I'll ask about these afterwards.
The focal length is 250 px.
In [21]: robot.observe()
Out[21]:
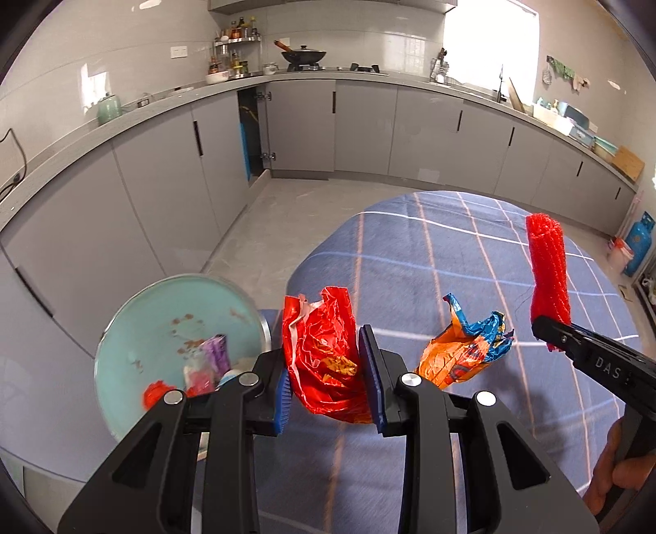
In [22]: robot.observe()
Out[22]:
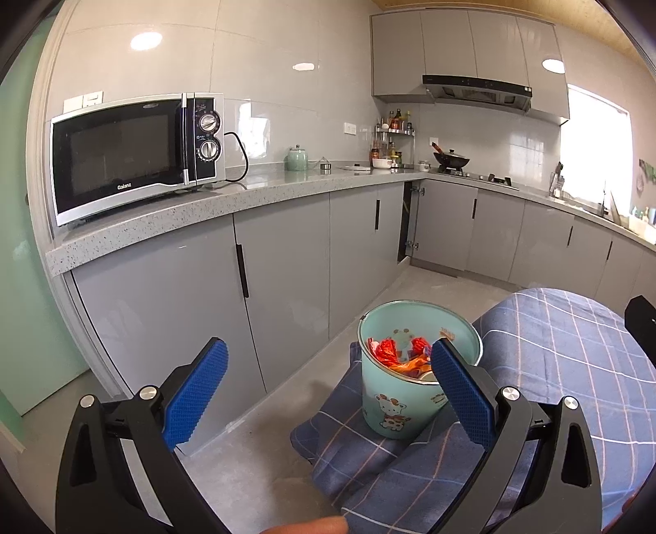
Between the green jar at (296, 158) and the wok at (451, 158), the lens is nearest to the green jar.
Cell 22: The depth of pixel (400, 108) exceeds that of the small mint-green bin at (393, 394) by 68.1 inches.
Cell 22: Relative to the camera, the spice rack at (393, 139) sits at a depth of 89.2 inches.
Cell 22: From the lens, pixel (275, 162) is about 52.1 inches away.
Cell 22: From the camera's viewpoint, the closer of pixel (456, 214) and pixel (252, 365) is pixel (252, 365).
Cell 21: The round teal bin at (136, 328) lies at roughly 10.3 inches from the camera.
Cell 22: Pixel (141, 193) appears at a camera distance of 17.8 inches.
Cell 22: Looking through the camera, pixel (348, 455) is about 16.3 inches away.
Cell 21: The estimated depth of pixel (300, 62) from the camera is 51.1 inches.
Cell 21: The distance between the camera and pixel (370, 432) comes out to 6.0 inches.
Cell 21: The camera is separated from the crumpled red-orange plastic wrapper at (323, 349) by 3.8 inches.
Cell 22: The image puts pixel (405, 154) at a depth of 89.0 inches.
